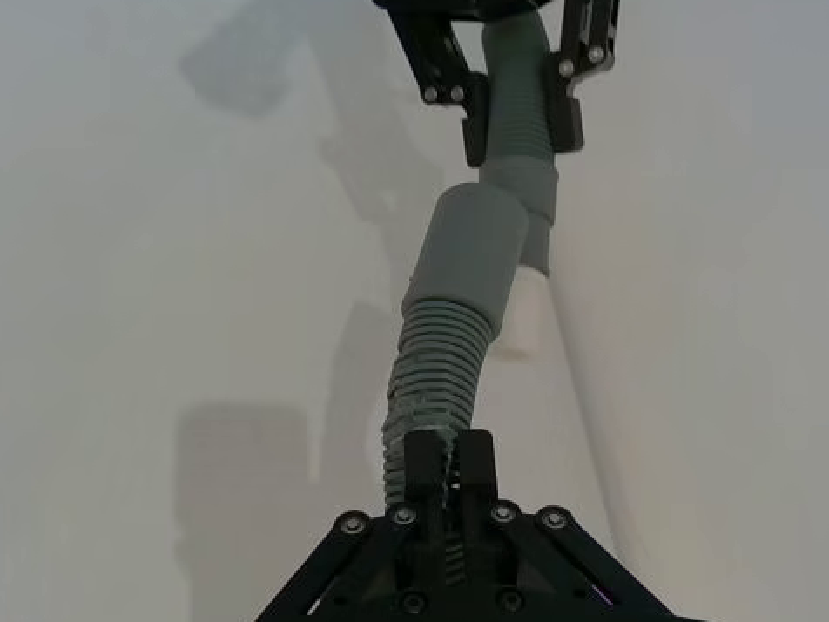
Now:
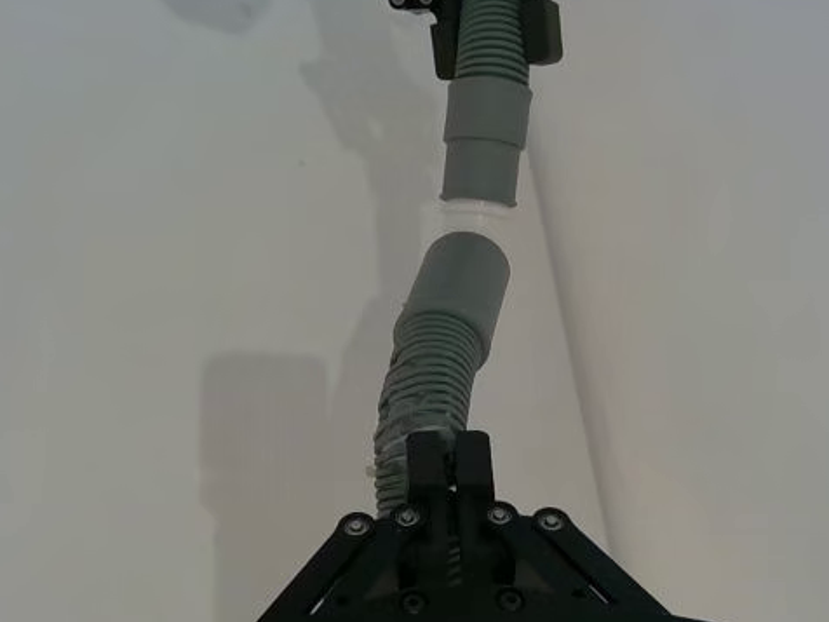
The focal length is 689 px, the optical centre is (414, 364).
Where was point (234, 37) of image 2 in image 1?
[258, 119]
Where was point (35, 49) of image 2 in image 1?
[75, 133]
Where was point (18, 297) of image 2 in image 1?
[60, 371]
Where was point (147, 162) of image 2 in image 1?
[180, 239]
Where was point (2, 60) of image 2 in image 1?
[44, 144]
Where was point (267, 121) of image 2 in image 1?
[291, 197]
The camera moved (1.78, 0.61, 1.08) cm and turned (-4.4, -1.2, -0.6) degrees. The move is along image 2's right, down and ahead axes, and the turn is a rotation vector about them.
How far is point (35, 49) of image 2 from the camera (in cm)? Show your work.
Match in image 1: (75, 133)
Lens distortion: small
Without the rotation = (75, 133) rotated by (4.4, 1.2, 0.6) degrees = (86, 72)
Parallax in x = 86 - 35 = 51 px
Pixels from centre = 86 - 414 = -328 px
Depth = (focal length * move right - pixels from centre * move ahead) / parallax = (689 * 1.78 - (-328) * 1.08) / 51 = (1226.42 - (-354.24)) / 51 = 1580.66 / 51 = 31.0 cm
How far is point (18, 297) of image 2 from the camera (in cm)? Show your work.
Match in image 1: (60, 371)
Lens distortion: small
Without the rotation = (60, 371) rotated by (4.4, 1.2, 0.6) degrees = (77, 315)
Parallax in x = 77 - 18 = 59 px
Pixels from centre = 77 - 414 = -337 px
Depth = (focal length * move right - pixels from centre * move ahead) / parallax = (689 * 1.78 - (-337) * 1.08) / 59 = (1226.42 - (-363.96)) / 59 = 1590.38 / 59 = 27.0 cm
